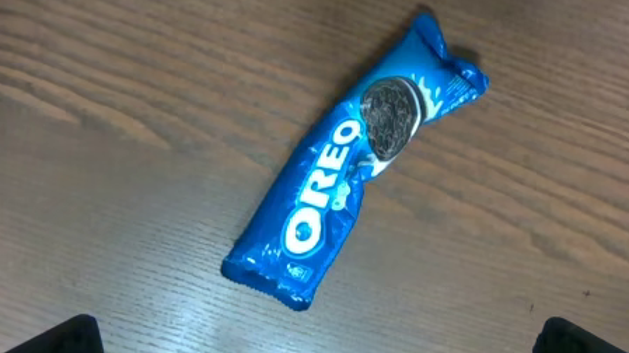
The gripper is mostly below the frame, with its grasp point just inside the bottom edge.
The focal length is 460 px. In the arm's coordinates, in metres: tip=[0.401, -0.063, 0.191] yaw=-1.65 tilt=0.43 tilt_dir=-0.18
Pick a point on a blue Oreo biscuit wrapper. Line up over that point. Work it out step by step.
Blue Oreo biscuit wrapper: pixel (422, 83)
Going straight down, the gripper lands at: (300, 229)
Error right in the picture ≈ 0.068 m
Error up in the picture ≈ 0.086 m
Picture right, in the arm's axes = (cos(yaw), sin(yaw)) = (cos(-1.65), sin(-1.65)) = (-0.079, -0.997)
Picture up, in the arm's axes = (-sin(yaw), cos(yaw)) = (0.997, -0.079)
Move = error right × picture right + error up × picture up = 0.068 × (-0.079, -0.997) + 0.086 × (0.997, -0.079) = (0.080, -0.075) m
New position = tip + move = (0.401, -0.063) + (0.080, -0.075) = (0.481, -0.138) m
Distance to move = √(0.080² + (-0.075)²) = 0.110 m
Lined up before moving (within 0.02 m)? 0.110 ≥ 0.02, so no
